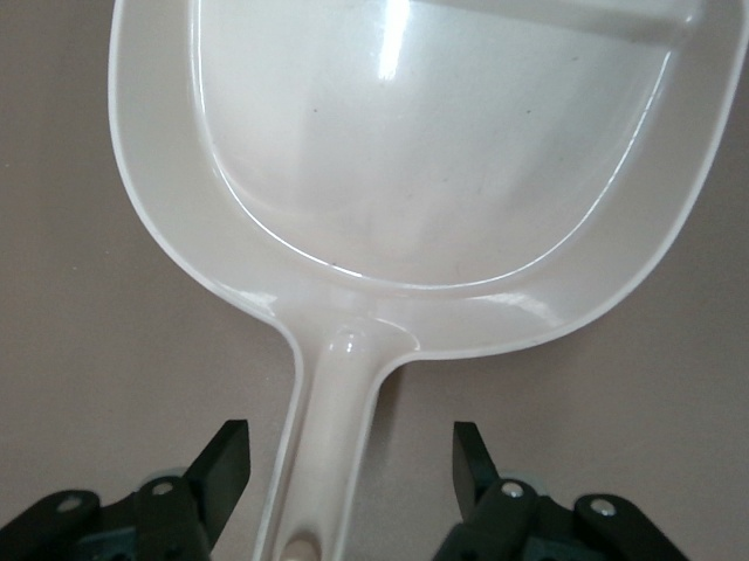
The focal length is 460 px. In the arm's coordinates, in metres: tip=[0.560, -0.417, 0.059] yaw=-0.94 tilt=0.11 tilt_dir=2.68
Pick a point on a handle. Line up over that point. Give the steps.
Handle: at (342, 368)
Spot straight below the gripper: (357, 432)
Gap right in the image ≈ -0.006 m
Gap up in the image ≈ 0.026 m
Image right, in the arm's axes = (cos(yaw), sin(yaw)) = (cos(-0.94), sin(-0.94)) = (0.590, -0.808)
Image up, in the arm's axes = (-sin(yaw), cos(yaw)) = (0.808, 0.590)
Move = gap right · image right + gap up · image up = -0.006 · (0.590, -0.808) + 0.026 · (0.808, 0.590) = (0.017, 0.020) m
Target = tip + move = (0.560, -0.417) + (0.017, 0.020) = (0.577, -0.397) m
Distance to move = √(0.017² + 0.020²) = 0.026 m
Lined up to begin with (within 0.02 m)? 0.026 ≥ 0.02, so no
